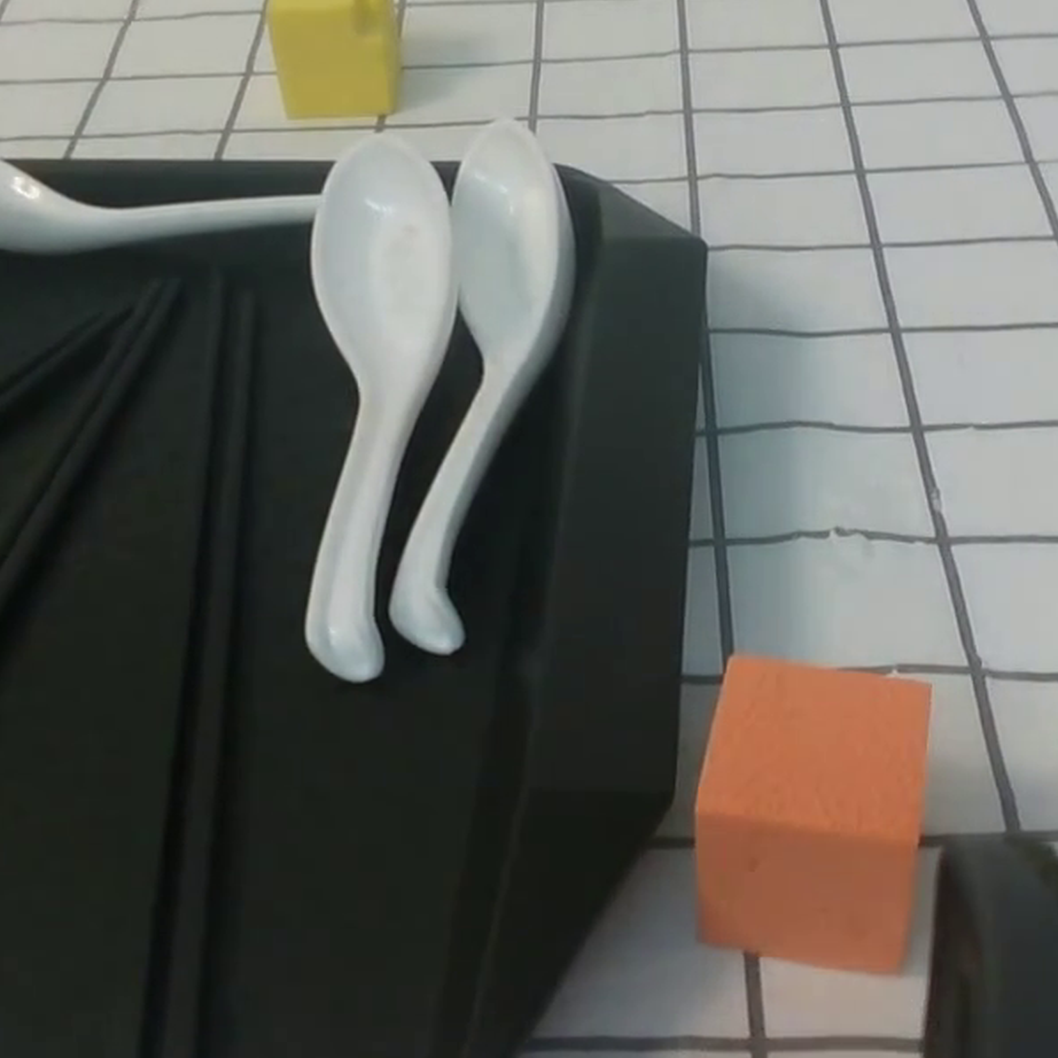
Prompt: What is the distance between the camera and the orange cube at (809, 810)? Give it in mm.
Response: 271 millimeters

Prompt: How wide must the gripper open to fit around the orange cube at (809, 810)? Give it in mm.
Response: 37 millimeters

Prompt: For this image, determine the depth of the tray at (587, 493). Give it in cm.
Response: 35.5 centimeters

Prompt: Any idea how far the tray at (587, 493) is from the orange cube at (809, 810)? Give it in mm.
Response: 108 millimeters

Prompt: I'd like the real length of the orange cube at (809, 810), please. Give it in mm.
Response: 54 millimeters

